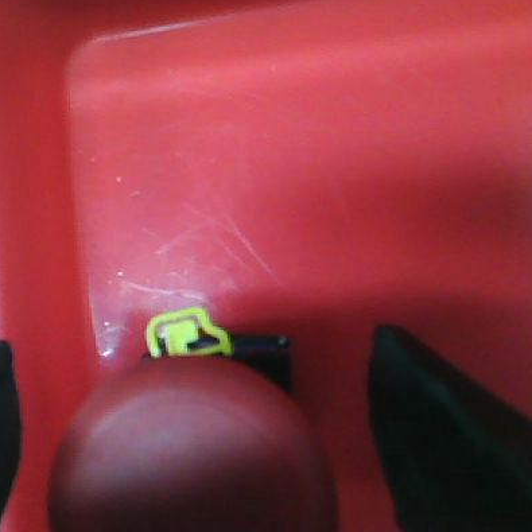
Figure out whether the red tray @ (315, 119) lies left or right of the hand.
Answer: Right
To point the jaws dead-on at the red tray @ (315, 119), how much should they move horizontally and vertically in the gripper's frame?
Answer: Right: 30 millimeters, up: 31 millimeters
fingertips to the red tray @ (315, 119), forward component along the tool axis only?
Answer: 70 millimeters
